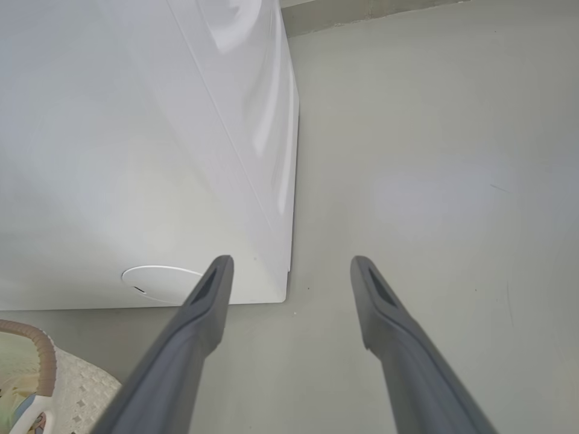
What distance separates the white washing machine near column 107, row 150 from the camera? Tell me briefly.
It's about 15.0 centimetres away.
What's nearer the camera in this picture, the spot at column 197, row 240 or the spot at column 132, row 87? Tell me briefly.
The closer one is the spot at column 132, row 87.
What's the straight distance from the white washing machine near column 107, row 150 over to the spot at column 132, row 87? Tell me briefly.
approx 4.5 centimetres
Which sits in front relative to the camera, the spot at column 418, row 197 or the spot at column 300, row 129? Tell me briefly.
The spot at column 418, row 197 is nearer.
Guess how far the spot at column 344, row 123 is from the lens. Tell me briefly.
Somewhere near 51.2 centimetres.
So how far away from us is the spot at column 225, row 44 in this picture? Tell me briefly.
It's roughly 21.1 centimetres from the lens.
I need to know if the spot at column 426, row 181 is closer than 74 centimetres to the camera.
yes
